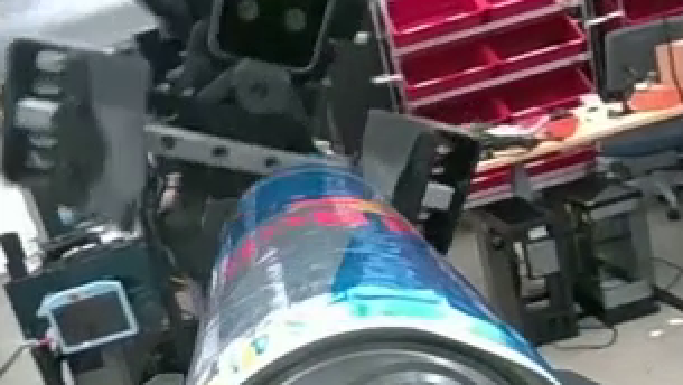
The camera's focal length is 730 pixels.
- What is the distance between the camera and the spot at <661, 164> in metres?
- Depth: 3.96 m.
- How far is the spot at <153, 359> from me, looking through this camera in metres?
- Looks like 2.86 m.
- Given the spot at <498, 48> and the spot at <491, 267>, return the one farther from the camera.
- I'd go with the spot at <498, 48>.
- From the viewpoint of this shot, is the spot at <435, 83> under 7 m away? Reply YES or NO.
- YES
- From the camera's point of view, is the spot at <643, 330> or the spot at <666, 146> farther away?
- the spot at <666, 146>
